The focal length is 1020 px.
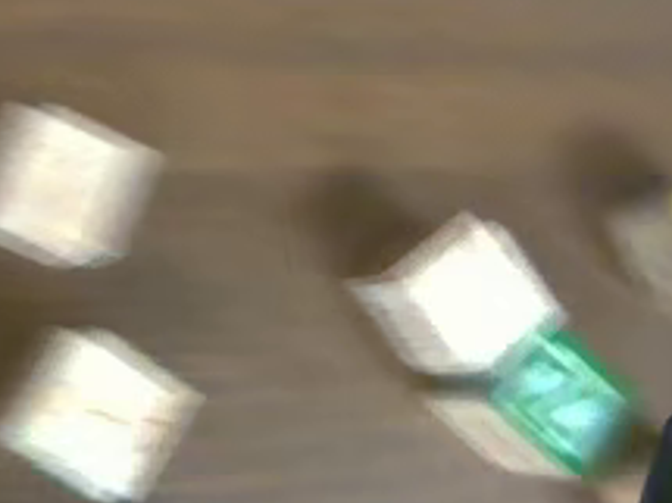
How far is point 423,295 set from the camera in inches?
11.66

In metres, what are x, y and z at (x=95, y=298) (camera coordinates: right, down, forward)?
(-0.067, 0.014, 0.281)

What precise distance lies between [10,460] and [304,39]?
156 mm

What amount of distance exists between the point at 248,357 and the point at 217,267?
1.07 inches

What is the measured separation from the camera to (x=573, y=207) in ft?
1.171

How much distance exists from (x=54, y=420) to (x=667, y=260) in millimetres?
207

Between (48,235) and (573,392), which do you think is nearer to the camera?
(48,235)

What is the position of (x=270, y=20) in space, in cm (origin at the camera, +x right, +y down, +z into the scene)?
(-2.1, -7.2, 31.8)

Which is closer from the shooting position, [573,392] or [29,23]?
[29,23]

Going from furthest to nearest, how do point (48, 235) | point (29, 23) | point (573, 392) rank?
point (573, 392) > point (29, 23) > point (48, 235)

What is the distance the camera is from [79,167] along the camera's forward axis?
253 millimetres

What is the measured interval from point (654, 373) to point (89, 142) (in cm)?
20.3

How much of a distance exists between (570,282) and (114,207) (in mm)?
150

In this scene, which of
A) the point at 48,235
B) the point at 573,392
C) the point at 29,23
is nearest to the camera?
the point at 48,235

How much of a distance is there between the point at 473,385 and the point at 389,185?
0.064 meters

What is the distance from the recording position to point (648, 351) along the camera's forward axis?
36.1 cm

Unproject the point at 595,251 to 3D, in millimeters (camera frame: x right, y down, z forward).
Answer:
(80, -1, 358)

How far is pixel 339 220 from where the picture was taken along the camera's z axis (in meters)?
0.319

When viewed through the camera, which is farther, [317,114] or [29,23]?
[317,114]

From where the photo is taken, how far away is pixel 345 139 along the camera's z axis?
32.3 centimetres

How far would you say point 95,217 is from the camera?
10.05 inches

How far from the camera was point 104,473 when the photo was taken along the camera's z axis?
247 mm

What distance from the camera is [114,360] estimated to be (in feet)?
0.822
